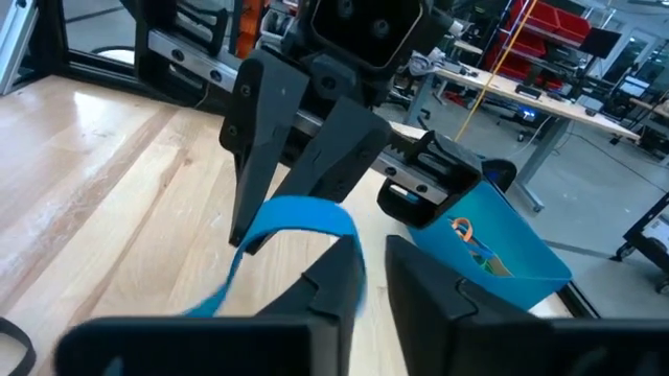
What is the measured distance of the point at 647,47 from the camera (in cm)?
428.2

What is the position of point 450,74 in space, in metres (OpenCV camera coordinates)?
(0.692, -0.704, 2.051)

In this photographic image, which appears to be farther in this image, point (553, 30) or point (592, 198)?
point (553, 30)

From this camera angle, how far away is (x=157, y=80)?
0.595ft

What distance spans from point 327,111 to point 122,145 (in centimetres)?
35.1

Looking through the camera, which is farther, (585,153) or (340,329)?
(585,153)

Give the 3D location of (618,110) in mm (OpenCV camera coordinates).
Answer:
(3964, -1126, 4701)

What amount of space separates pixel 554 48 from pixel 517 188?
1793mm

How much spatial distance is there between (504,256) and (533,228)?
7.524ft

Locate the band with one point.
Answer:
(326, 215)

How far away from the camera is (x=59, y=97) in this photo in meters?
0.453

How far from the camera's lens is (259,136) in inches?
5.43

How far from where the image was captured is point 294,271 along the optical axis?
329 millimetres

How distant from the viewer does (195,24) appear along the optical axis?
166 millimetres

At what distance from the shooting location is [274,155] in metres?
0.137

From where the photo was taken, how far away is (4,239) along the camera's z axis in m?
0.266

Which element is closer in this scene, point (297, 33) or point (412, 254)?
point (412, 254)

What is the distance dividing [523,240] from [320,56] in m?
0.378
